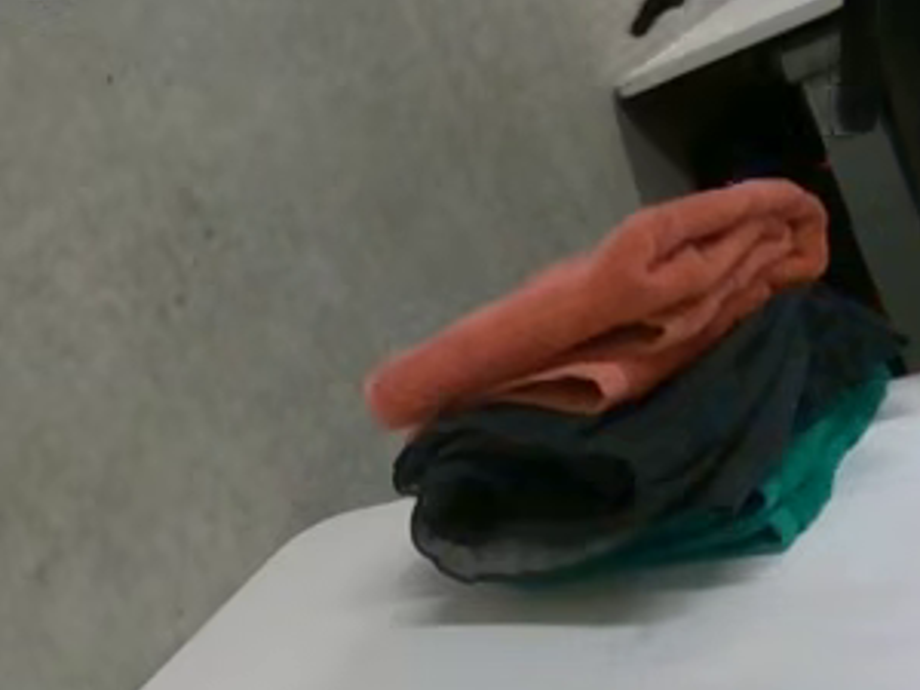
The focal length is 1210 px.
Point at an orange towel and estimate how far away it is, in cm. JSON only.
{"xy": [617, 317], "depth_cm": 57.2}
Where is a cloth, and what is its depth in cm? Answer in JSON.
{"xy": [529, 492], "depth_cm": 60.5}
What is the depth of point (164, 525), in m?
0.87
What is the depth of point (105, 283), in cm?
89.0
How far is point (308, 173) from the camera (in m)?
1.12
